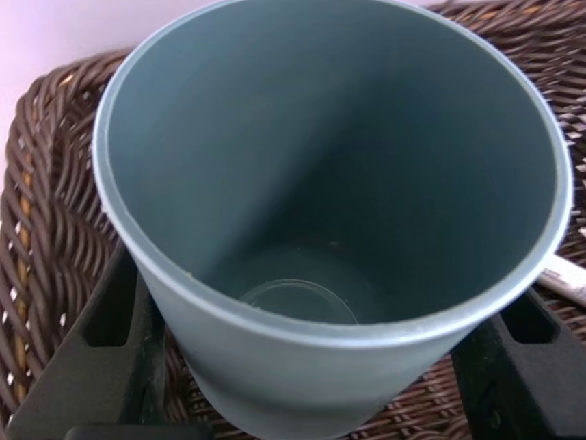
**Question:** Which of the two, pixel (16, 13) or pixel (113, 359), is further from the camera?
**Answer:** Pixel (16, 13).

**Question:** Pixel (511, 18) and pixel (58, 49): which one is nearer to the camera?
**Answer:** Pixel (58, 49).

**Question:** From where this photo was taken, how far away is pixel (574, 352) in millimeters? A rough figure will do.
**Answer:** 71 mm.

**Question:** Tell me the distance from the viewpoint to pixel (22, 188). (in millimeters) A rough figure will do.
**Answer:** 138 mm.

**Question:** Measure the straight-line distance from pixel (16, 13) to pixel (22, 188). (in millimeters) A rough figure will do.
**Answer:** 67 mm.

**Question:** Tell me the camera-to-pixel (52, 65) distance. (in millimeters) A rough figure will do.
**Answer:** 173 mm.

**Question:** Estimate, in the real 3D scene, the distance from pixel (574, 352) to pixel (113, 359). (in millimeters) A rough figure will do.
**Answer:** 71 mm.

